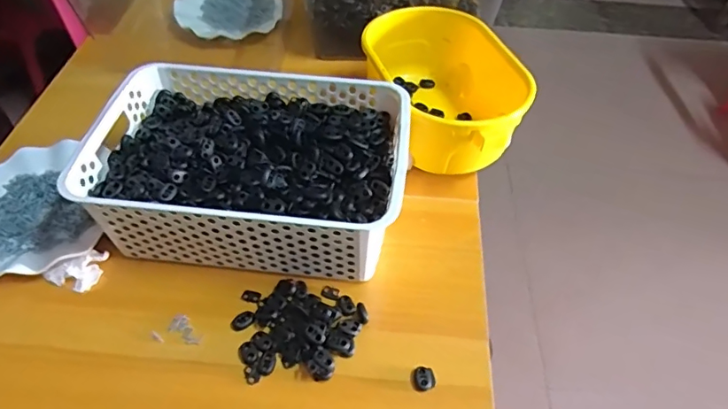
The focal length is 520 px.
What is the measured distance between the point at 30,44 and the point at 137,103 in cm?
92.3

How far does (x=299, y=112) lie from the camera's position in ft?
1.904

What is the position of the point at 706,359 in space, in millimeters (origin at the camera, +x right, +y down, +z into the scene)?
(687, 312, 1045)

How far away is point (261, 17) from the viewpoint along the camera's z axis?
84.7 centimetres

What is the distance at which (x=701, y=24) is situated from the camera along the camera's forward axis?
1948mm

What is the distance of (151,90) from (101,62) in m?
0.273

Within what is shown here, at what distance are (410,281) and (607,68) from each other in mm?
1364

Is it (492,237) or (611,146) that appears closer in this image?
(492,237)

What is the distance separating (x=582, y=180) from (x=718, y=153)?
0.372m

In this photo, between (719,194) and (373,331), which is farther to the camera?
(719,194)

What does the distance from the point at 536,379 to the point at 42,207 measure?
0.845m

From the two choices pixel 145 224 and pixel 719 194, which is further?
pixel 719 194

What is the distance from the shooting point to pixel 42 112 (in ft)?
2.385

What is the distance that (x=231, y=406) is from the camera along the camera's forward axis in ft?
1.490

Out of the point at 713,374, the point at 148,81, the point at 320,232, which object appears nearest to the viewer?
the point at 320,232

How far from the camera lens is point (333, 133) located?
1.827 ft

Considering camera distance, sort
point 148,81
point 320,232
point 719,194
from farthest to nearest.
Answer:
point 719,194, point 148,81, point 320,232

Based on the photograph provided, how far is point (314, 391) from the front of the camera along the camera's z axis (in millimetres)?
462

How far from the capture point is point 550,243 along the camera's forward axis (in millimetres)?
1196

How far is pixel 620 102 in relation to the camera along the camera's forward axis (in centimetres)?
153.1

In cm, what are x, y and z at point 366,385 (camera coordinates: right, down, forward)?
(0.2, 16.2, 46.7)

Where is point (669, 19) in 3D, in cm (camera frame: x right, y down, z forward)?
(113.3, -68.5, 193.2)

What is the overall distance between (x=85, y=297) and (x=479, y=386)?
0.392m
